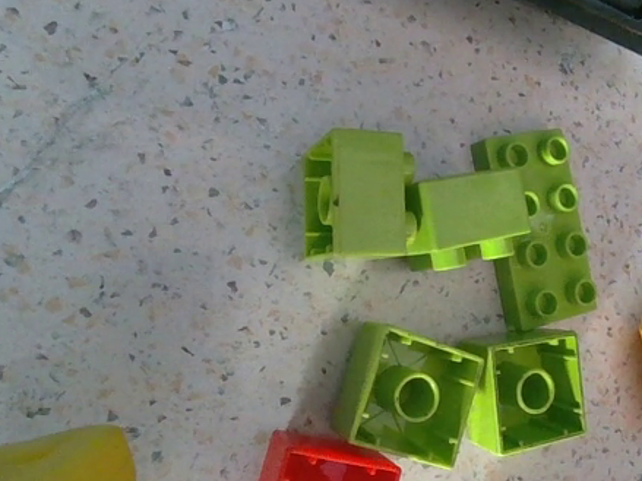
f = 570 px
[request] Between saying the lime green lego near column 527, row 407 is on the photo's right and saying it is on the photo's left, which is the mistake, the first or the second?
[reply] the second
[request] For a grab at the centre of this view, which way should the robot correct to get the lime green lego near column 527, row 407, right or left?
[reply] right
